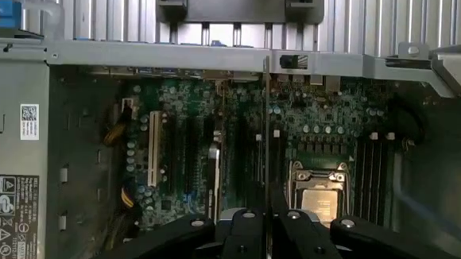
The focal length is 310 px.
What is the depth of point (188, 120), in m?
0.367
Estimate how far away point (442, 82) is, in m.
0.243
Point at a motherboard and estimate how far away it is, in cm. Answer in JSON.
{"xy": [197, 136], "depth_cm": 37.0}
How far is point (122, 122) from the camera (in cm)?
30.4
